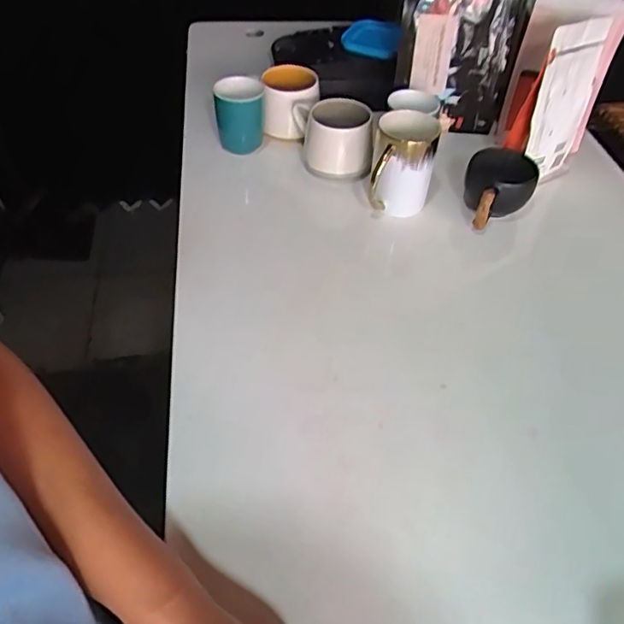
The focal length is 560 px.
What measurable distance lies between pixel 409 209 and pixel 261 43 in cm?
54.0

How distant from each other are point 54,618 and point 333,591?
0.200 metres

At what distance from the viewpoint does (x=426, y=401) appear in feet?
1.658

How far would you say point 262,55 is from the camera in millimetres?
993

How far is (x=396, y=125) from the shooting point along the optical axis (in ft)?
2.121

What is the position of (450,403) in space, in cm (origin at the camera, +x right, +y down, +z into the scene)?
(12.5, 8.3, 50.6)

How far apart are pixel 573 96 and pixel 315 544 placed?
593mm

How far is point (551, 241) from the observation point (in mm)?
697

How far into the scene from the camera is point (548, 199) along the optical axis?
2.435 feet

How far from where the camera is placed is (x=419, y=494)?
1.469 feet

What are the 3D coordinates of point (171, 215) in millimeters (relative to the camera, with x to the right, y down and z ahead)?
(-525, -359, 2085)

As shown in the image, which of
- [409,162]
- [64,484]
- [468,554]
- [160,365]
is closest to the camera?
[64,484]

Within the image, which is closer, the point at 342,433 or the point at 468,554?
the point at 468,554

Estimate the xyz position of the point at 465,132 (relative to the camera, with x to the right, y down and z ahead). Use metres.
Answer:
(0.225, -0.263, 0.817)

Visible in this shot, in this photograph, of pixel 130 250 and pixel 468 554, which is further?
pixel 130 250

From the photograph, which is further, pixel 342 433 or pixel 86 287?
pixel 86 287

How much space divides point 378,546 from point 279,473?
0.094 meters

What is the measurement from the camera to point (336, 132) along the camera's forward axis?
662 millimetres

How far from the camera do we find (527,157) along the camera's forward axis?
67.7 centimetres

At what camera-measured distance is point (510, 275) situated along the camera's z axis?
2.426 ft

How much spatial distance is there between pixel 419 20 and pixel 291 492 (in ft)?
2.099

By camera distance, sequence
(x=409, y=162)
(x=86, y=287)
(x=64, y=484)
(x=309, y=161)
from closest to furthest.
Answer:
(x=64, y=484) < (x=409, y=162) < (x=309, y=161) < (x=86, y=287)

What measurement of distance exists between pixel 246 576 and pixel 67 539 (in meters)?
0.143
